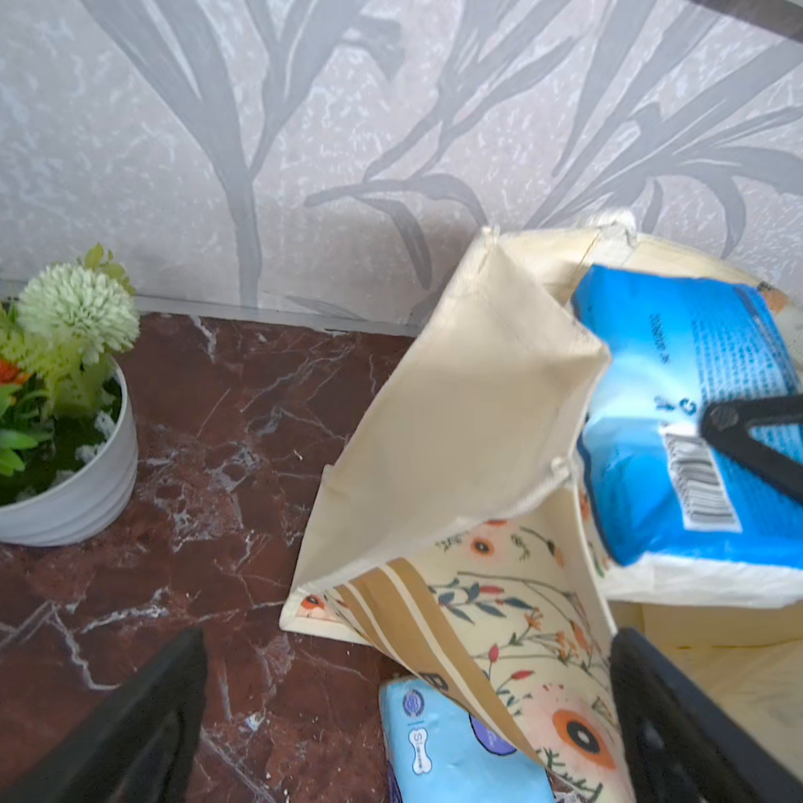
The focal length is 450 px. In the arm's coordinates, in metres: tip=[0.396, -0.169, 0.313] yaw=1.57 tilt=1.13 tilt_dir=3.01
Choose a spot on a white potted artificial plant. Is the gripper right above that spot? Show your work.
White potted artificial plant: at (2, 445)
Spot straight below the gripper: (304, 728)
Offset right in the image ≈ -0.183 m
Offset up in the image ≈ 0.109 m
Image right, in the arm's axes = (cos(yaw), sin(yaw)) = (cos(1.57), sin(1.57)) = (0.001, 1.000)
Image up, in the arm's axes = (-sin(yaw), cos(yaw)) = (-1.000, 0.001)
Move = offset right × image right + offset up × image up = -0.183 × (0.001, 1.000) + 0.109 × (-1.000, 0.001) = (-0.109, -0.183) m
Goal = tip + move = (0.396, -0.169) + (-0.109, -0.183) = (0.287, -0.352) m
Distance to move = √((-0.109)² + (-0.183)²) = 0.213 m
Lined up (within 0.02 m)? 0.213 ≥ 0.02, so no
